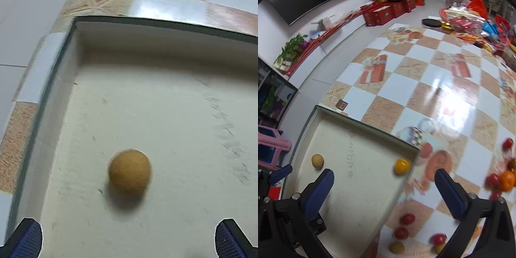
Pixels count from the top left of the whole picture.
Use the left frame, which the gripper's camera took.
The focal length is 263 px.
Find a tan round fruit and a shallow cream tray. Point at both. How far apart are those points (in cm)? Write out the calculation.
Tan round fruit: pixel (128, 173), depth ≈ 13.5 cm
Shallow cream tray: pixel (82, 39), depth ≈ 17.3 cm
Offset in the image plane ≈ 9.6 cm
Depth offset = 17.3 − 13.5 = 3.8 cm
Total distance = √(offset in the image plane² + depth offset²) = √(9.6² + 3.8²) = 10.3 cm
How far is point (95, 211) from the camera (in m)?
0.153
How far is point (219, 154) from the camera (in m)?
0.155
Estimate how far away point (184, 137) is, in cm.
16.0
